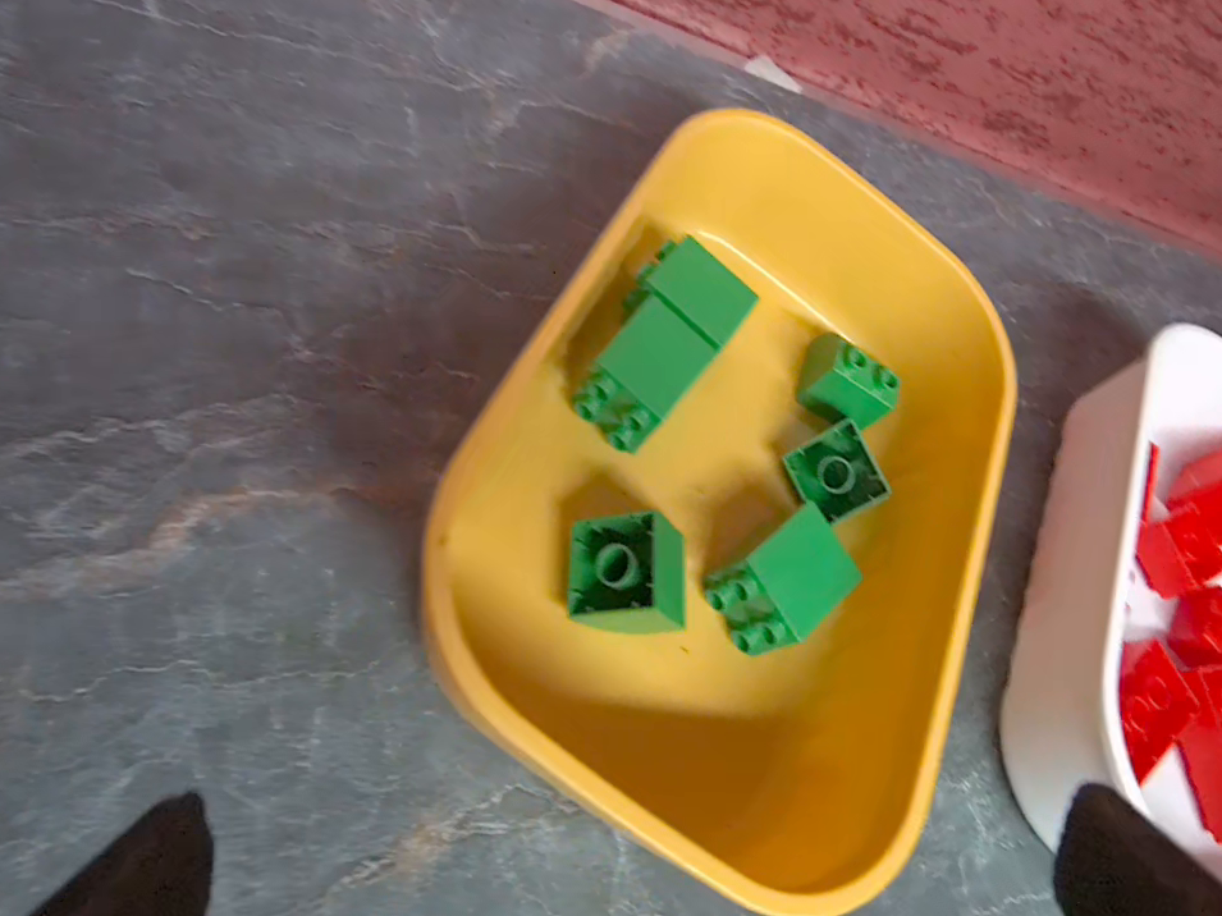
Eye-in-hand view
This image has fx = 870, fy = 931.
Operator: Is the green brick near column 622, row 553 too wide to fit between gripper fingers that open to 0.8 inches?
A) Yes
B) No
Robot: A)
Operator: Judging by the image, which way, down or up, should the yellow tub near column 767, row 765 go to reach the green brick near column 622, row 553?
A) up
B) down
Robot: A)
